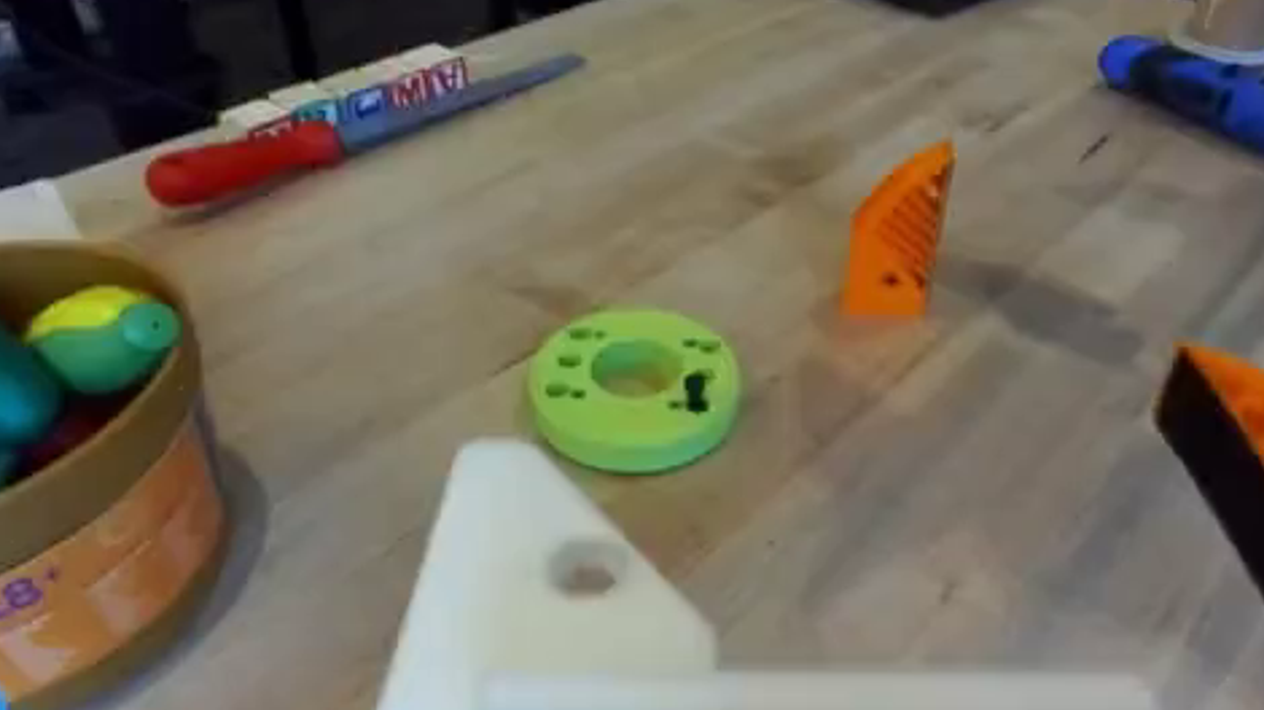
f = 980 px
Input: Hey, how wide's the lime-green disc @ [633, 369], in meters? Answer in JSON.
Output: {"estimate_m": 0.086}
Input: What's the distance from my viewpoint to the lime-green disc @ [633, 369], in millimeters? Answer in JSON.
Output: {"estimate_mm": 431}
